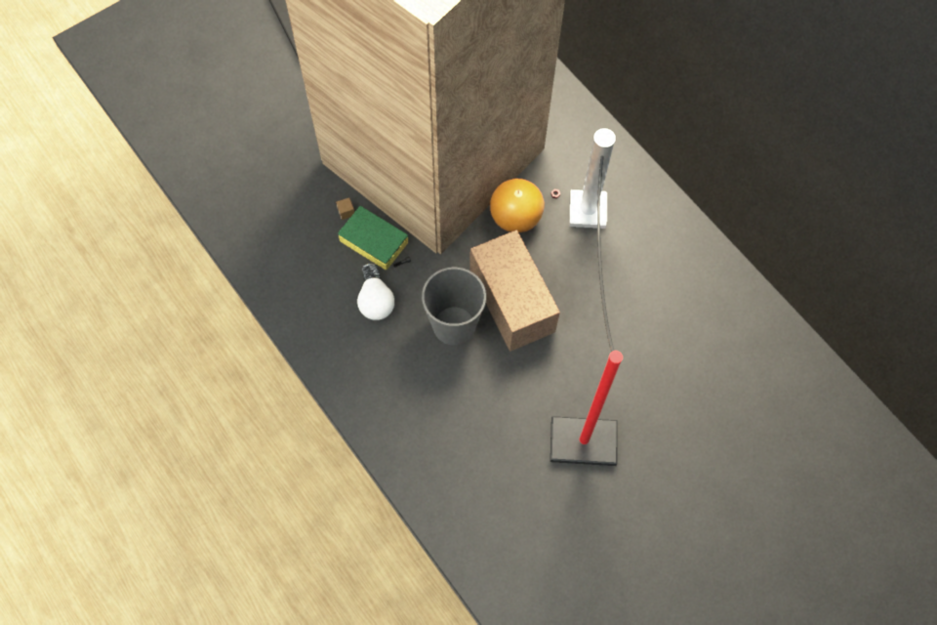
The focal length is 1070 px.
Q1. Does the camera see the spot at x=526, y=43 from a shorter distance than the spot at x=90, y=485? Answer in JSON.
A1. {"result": true}

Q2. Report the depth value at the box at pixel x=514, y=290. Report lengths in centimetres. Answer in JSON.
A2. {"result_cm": 157}

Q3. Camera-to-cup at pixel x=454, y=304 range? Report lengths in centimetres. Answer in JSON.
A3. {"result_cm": 163}

